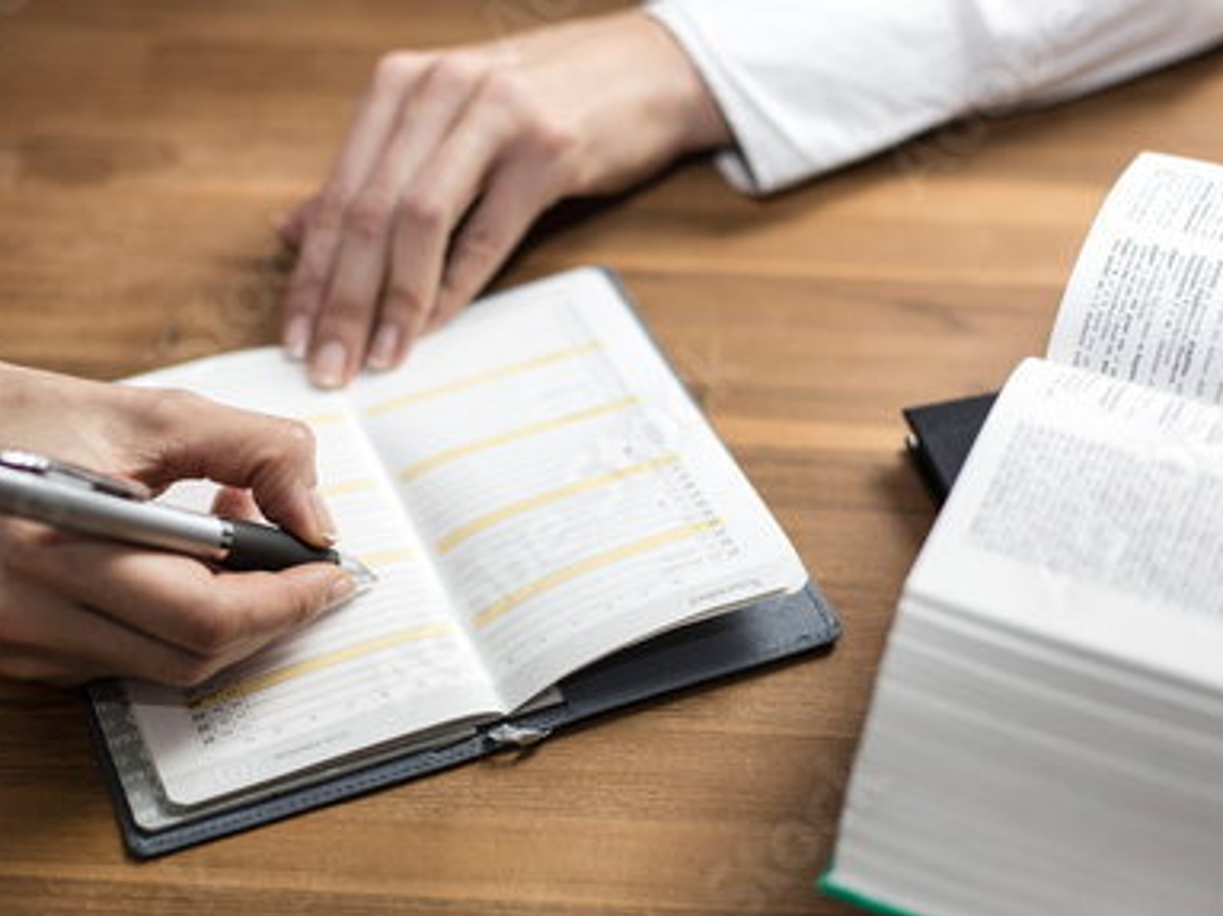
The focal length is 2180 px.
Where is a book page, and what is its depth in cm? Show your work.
Pixel: (340, 649)
Opposite edges: (301, 770), (336, 394)
Size in the image = √((336 - 301)² + (770 - 394)²) = 378 px
Actual size ≈ 9.8 cm
Distance from the camera = focal length · actual size / size in the image = 2180 · 9.8 / 378 = 56.5 cm
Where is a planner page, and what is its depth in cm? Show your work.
Pixel: (566, 483)
Opposite edges: (435, 336), (688, 620)
Size in the image = √((688 - 435)² + (620 - 336)²) = 380 px
Actual size ≈ 10.6 cm
Distance from the camera = focal length · actual size / size in the image = 2180 · 10.6 / 380 = 60.8 cm
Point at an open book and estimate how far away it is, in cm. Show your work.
Pixel: (467, 550)
Opposite edges: (122, 780), (691, 403)
Size in the image = √((691 - 122)² + (780 - 403)²) = 683 px
Actual size ≈ 18.5 cm
Distance from the camera = focal length · actual size / size in the image = 2180 · 18.5 / 683 = 59.0 cm
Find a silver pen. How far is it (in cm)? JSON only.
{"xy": [129, 515], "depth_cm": 52.9}
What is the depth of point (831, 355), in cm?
65.7
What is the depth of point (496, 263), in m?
0.68
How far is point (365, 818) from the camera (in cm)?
54.9
